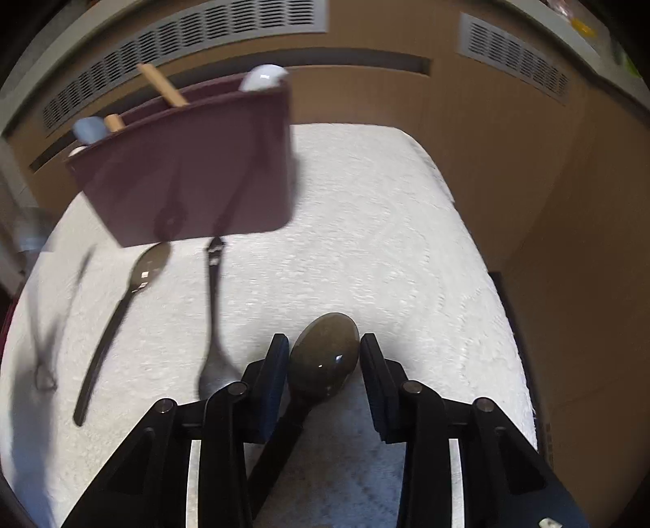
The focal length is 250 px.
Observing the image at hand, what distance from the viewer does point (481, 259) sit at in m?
0.168

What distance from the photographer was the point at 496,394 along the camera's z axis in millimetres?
108

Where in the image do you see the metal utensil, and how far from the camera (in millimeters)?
[213, 317], 140 millimeters

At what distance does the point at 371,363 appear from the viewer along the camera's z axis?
0.315 ft

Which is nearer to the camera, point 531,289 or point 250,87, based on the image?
point 250,87

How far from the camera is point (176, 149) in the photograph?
11.7 cm

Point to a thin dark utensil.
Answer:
[41, 361]

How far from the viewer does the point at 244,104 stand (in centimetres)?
10.3

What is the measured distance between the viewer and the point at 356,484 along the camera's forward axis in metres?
0.087

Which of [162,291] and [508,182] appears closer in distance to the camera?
[162,291]

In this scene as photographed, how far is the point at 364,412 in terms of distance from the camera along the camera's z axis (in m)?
0.110

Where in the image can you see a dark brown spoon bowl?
[325,358]

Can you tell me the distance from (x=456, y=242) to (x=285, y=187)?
136 millimetres

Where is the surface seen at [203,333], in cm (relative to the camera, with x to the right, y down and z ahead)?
(-7.1, 3.4, 13.4)

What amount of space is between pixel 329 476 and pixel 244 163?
175 mm

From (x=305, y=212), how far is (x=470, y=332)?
0.149 meters

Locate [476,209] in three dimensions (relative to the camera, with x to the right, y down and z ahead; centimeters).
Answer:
(34.0, -14.7, 46.6)

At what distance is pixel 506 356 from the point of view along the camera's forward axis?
0.121 m

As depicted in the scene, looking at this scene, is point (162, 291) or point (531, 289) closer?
point (162, 291)

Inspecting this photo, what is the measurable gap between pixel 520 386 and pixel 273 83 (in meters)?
0.263
